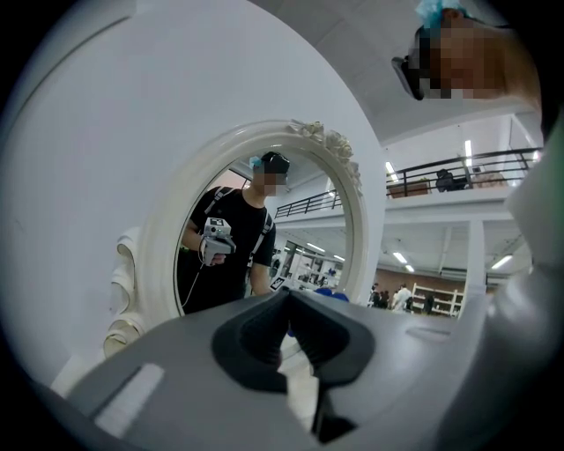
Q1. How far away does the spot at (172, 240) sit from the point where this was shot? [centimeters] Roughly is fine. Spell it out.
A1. Seventeen centimetres

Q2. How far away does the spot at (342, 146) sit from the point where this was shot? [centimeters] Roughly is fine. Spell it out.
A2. Thirty-one centimetres

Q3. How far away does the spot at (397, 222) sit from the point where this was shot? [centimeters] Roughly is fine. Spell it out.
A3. Two hundred one centimetres

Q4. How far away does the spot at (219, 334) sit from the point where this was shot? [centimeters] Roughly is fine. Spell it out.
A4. Five centimetres

